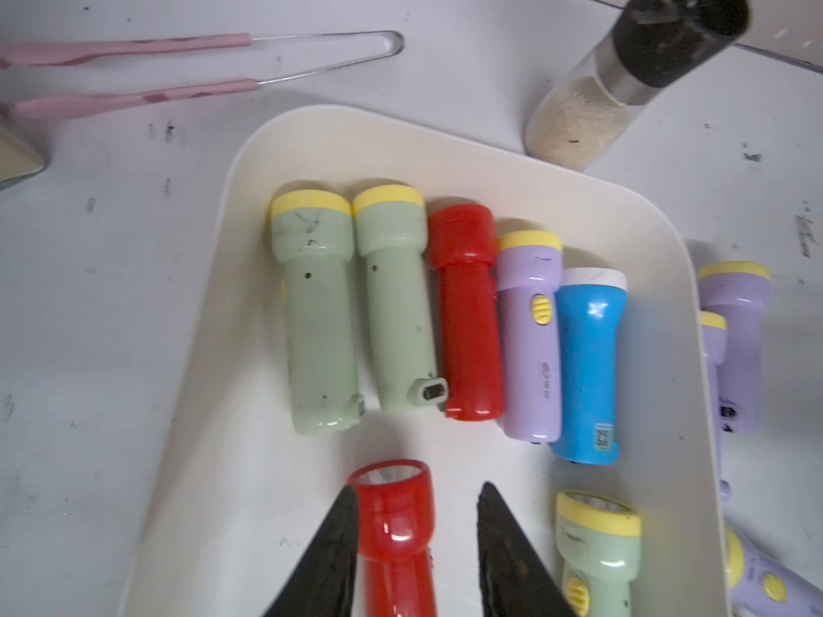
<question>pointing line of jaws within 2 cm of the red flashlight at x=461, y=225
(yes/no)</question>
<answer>no</answer>
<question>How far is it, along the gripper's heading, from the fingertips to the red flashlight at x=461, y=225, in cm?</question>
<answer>14.4</answer>
